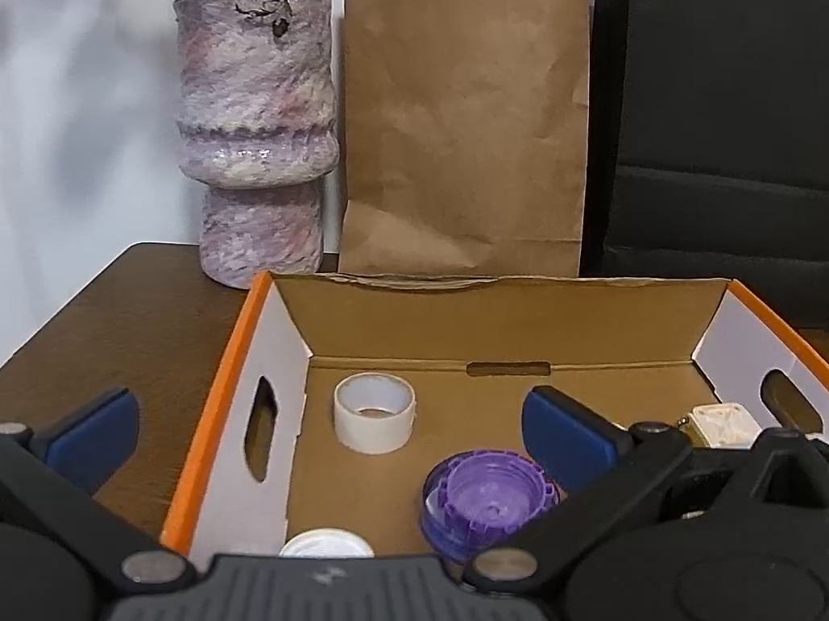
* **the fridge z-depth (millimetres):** fridge not found
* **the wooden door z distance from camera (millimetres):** not in view
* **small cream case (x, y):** (719, 424)
